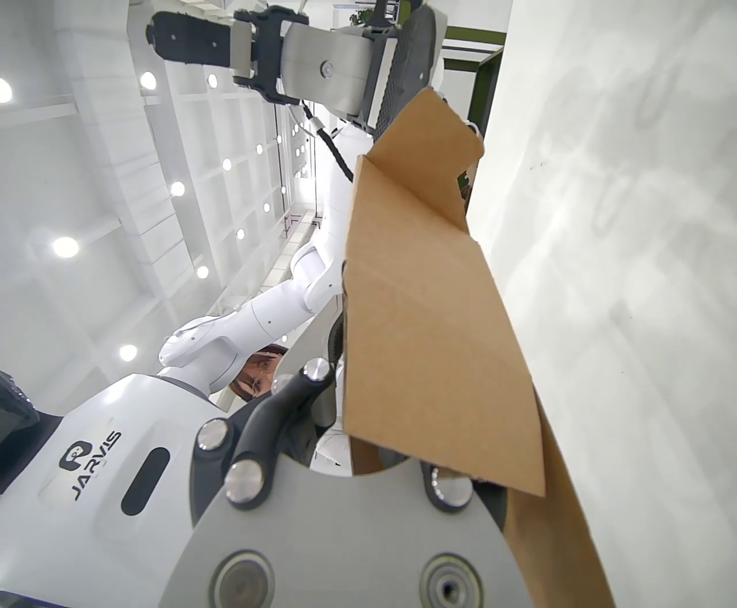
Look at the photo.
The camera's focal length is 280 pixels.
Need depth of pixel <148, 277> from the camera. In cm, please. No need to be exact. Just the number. 385
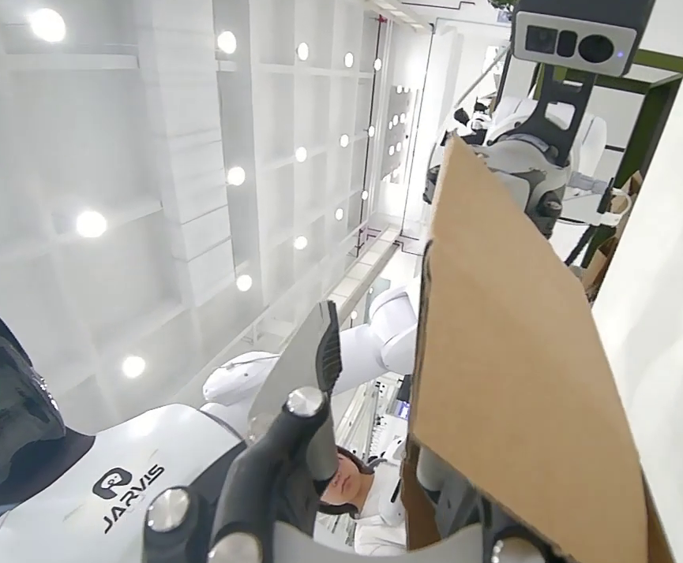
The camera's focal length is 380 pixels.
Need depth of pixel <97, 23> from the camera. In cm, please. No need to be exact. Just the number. 344
